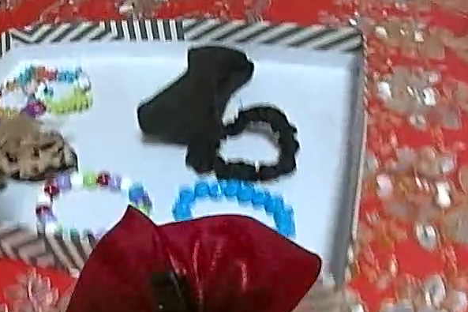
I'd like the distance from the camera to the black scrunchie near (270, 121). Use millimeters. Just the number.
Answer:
295
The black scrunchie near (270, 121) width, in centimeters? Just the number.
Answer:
6.6
